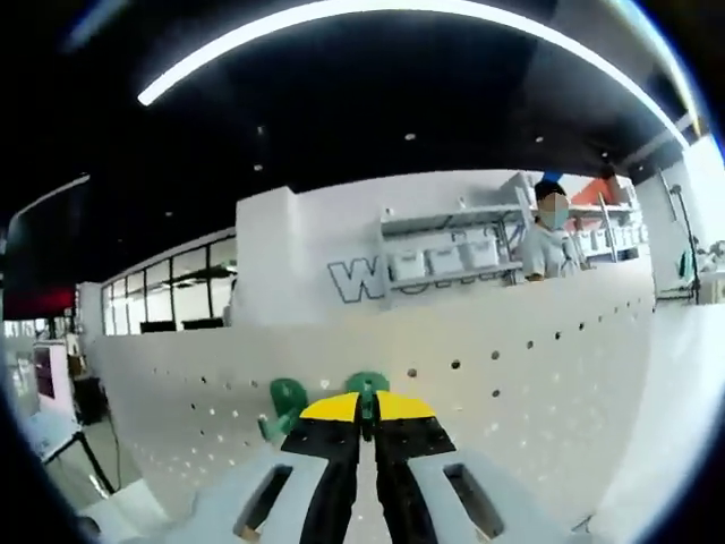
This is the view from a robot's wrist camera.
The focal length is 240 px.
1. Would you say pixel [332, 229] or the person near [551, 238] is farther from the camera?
Pixel [332, 229].
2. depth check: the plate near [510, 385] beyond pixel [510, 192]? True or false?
False.
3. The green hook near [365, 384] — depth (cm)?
Roughly 12.6 centimeters.
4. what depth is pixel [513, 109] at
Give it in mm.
Roughly 1533 millimeters.
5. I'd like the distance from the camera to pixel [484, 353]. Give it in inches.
Roughly 5.0 inches.
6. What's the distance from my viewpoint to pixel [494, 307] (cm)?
Roughly 12.7 centimeters.
